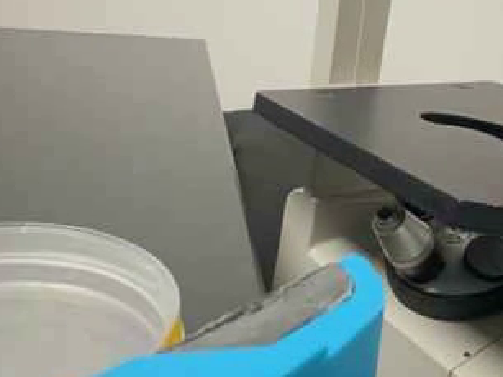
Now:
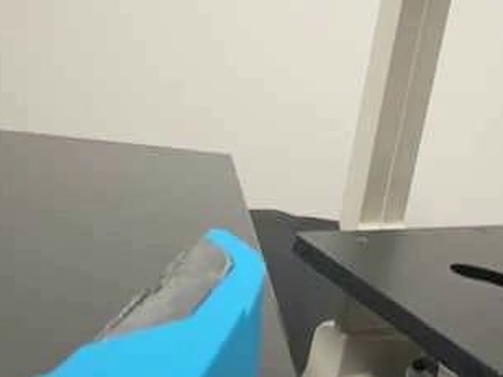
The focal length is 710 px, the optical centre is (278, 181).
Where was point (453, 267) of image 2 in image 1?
[425, 116]
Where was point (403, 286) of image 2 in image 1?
[366, 131]
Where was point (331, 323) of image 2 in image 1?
[301, 189]
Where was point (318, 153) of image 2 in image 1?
[305, 47]
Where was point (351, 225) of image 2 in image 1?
[319, 85]
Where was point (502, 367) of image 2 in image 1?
[462, 194]
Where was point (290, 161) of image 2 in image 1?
[277, 57]
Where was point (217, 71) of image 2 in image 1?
out of view
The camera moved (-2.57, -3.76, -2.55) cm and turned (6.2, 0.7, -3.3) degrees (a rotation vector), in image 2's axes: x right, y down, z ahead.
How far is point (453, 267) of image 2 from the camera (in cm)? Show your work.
Match in image 1: (425, 116)
Lens distortion: small
Corrected for the turn = (425, 116) rotated by (-6.2, -0.7, 3.3) degrees = (417, 201)
Parallax in y = 201 − 267 = -66 px
Pixels from centre = 201 − 181 = 20 px
Depth = (focal length × move down − pixels from centre × move ahead) / parallax = (710 × (-3.76) − 20 × (-2.55)) / (-66) = (-2669.6 − (-51)) / (-66) = -2618.6 / (-66) = 39.7 cm
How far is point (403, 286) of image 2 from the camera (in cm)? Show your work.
Match in image 1: (366, 131)
Lens distortion: small
Corrected for the turn = (366, 131) rotated by (-6.2, -0.7, 3.3) degrees = (358, 213)
Parallax in y = 213 − 286 = -73 px
Pixels from centre = 213 − 181 = 32 px
Depth = (focal length × move down − pixels from centre × move ahead) / parallax = (710 × (-3.76) − 32 × (-2.55)) / (-73) = (-2669.6 − (-81.6)) / (-73) = -2588 / (-73) = 35.5 cm
